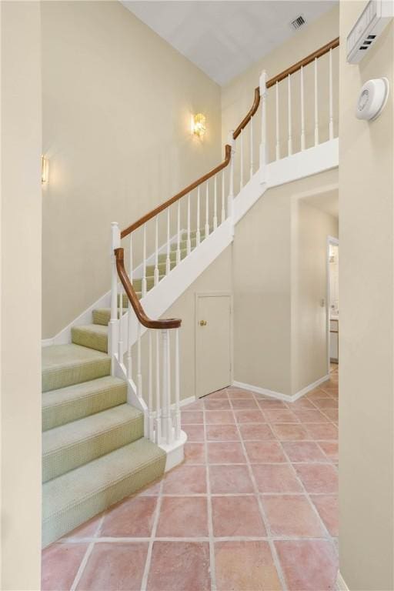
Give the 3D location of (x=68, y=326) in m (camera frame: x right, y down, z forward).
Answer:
(-1.43, 0.35, 3.19)

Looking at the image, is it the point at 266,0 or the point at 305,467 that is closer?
the point at 305,467

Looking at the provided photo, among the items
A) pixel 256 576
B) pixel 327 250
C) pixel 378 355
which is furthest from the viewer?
pixel 327 250

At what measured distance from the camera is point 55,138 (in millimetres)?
3051

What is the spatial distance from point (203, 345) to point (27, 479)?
2.64m

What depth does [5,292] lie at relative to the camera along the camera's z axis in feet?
2.74

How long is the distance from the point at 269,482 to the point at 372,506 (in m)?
1.09

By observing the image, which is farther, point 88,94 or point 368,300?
point 88,94

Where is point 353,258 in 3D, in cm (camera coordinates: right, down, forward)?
(60, -14, 110)

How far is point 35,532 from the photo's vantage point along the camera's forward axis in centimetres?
92

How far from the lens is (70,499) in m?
1.59

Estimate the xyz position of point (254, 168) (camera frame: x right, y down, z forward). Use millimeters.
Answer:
(880, -1955, 4398)

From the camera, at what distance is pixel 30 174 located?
0.89 metres

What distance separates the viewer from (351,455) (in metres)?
1.11

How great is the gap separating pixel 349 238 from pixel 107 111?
142 inches

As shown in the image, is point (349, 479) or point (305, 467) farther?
point (305, 467)

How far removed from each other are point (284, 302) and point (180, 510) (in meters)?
2.33

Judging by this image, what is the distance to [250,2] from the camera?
3732mm

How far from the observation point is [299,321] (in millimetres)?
3434

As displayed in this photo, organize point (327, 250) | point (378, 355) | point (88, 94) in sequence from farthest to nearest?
point (327, 250)
point (88, 94)
point (378, 355)

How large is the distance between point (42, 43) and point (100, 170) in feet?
4.20

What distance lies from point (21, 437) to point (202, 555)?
3.78 feet

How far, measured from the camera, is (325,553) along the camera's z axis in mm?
1413
